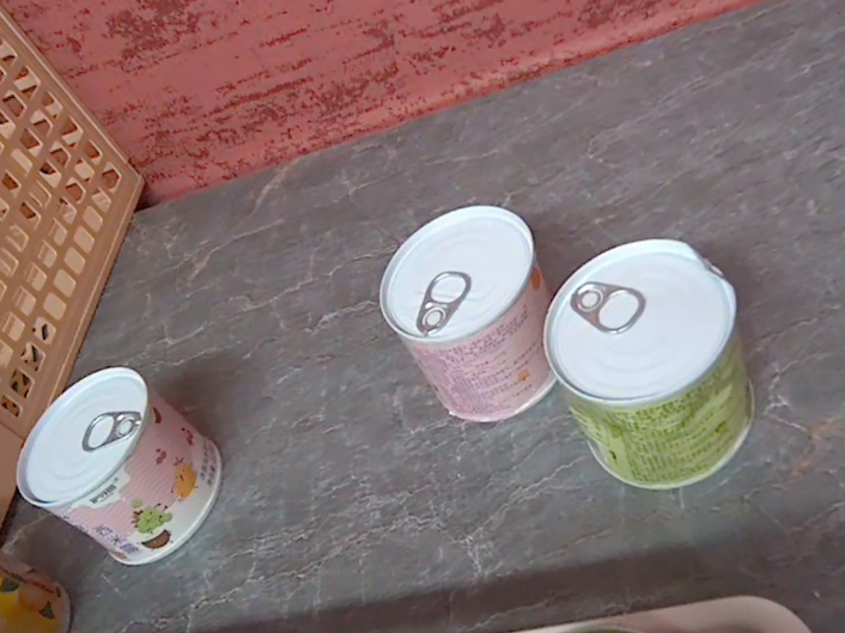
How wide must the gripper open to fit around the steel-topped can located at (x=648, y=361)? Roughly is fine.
3 in
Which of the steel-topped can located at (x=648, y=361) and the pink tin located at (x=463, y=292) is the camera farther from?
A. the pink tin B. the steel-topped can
A
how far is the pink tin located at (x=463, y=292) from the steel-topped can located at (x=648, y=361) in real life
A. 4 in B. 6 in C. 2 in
A
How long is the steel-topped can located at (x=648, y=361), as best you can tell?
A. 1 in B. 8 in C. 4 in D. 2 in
C
